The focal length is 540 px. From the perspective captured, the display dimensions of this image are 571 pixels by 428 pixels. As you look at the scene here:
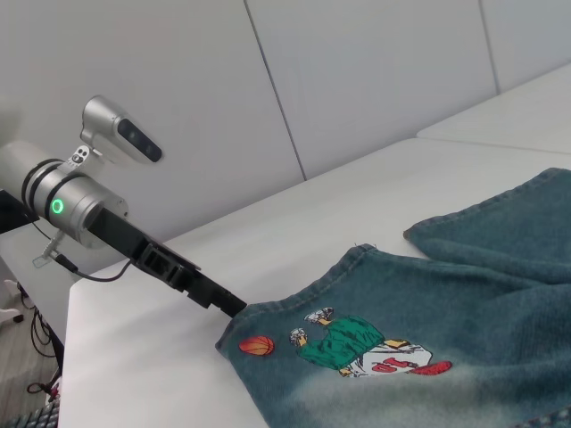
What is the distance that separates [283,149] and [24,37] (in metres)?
0.401

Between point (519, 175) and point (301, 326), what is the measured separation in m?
0.322

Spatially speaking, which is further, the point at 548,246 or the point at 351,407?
the point at 548,246

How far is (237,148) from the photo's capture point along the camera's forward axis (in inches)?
34.18

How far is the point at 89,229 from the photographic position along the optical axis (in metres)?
0.464

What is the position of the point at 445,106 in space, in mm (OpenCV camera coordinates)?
(273, -192, 958)

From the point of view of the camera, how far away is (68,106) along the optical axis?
0.776 m

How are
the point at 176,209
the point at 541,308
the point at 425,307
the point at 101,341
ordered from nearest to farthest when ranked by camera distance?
the point at 541,308 < the point at 425,307 < the point at 101,341 < the point at 176,209

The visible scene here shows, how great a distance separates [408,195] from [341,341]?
0.297 meters

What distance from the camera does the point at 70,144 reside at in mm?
791

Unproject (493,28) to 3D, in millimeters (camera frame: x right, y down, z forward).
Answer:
(352, -325, 947)

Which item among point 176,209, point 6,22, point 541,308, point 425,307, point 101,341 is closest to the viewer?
point 541,308

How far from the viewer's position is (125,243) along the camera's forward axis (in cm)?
46.1

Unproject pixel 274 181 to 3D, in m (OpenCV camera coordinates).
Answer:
(-0.028, -0.057, 0.901)

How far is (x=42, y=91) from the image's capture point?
75.9cm

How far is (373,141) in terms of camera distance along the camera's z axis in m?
0.933

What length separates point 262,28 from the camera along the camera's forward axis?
0.830m

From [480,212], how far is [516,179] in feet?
0.316

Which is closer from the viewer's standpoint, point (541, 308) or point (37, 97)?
point (541, 308)

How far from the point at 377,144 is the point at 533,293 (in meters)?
0.621

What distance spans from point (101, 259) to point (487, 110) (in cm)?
68.1

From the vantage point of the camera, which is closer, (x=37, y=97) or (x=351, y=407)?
(x=351, y=407)

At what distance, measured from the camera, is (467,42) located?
36.99 inches
